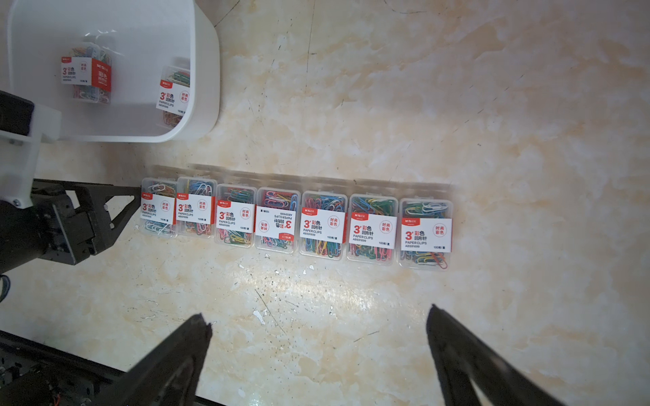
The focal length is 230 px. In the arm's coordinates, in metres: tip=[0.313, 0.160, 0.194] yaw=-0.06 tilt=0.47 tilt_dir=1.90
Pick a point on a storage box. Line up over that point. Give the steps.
Storage box: pixel (207, 70)
Going straight down, the gripper lands at: (346, 240)
Gap right in the picture: about -0.152 m
Gap up in the picture: about 0.173 m
Picture right, in the arm's axes = (cos(yaw), sin(yaw)) = (cos(-0.06), sin(-0.06)) = (0.998, -0.060)
Picture up, in the arm's axes = (-sin(yaw), cos(yaw)) = (0.060, 0.998)
Move = gap right * picture right + gap up * picture up = -0.152 * (0.998, -0.060) + 0.173 * (0.060, 0.998) = (-0.141, 0.182) m
Goal = tip + move = (0.313, 0.160) + (-0.141, 0.182) = (0.172, 0.342) m
Distance to move = sqrt((-0.141)^2 + 0.182^2) = 0.230 m
Lined up to begin with (within 0.02 m)? 0.230 >= 0.02, so no
